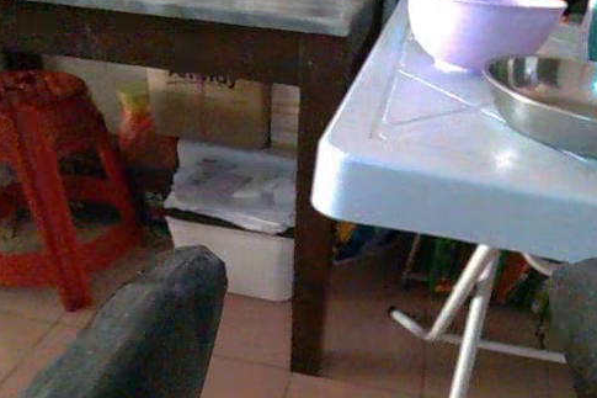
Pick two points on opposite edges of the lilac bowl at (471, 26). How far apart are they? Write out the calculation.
Actual size ≈ 12.5 cm
Opposite edges: (410, 23), (550, 31)
Apparent size = √((550 - 410)² + (31 - 23)²) = 140 px
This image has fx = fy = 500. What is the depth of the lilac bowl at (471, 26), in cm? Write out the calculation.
Depth = focal length × actual size / apparent size = 500 × 12.5 / 140 = 44.6 cm
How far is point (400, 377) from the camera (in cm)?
105.9
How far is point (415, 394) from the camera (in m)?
1.023
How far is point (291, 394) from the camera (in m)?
0.998
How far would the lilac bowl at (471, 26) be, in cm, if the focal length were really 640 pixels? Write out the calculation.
Depth = focal length × actual size / apparent size = 640 × 12.5 / 140 = 57.1 cm
